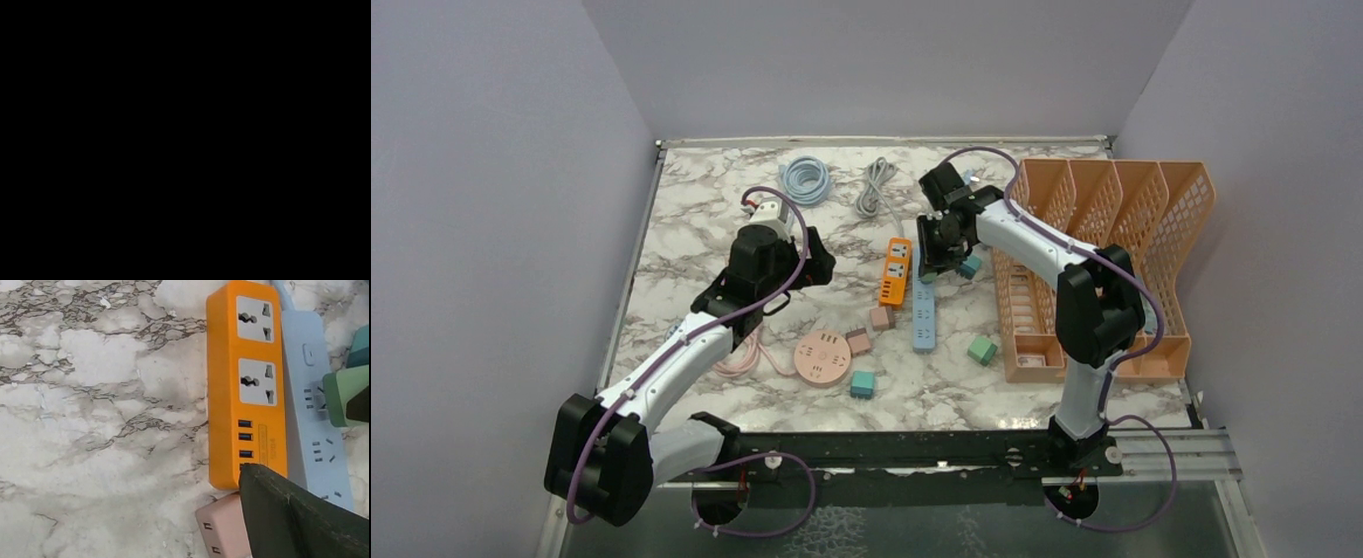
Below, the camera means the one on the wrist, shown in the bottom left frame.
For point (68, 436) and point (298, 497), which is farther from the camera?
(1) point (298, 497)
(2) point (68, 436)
2
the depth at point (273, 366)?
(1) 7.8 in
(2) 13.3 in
2
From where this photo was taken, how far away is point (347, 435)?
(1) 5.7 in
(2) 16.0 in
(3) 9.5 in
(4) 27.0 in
2
